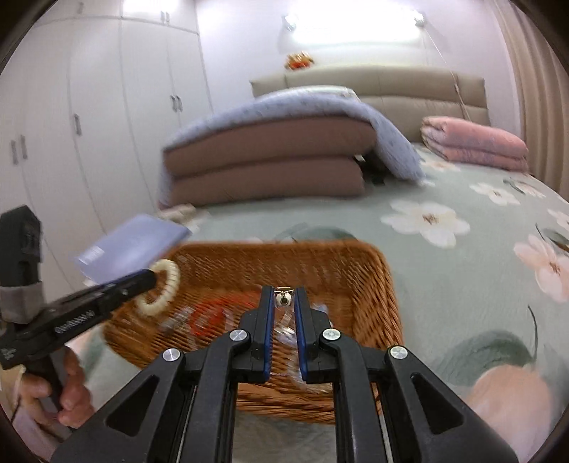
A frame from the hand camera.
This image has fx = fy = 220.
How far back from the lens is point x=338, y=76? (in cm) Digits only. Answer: 118.8
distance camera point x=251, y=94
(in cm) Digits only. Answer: 158.9
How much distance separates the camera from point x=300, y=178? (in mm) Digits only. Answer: 539
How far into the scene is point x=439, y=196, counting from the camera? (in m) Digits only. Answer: 0.465
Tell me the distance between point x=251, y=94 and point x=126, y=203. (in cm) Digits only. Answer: 134.0
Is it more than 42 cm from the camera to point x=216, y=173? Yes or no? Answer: yes
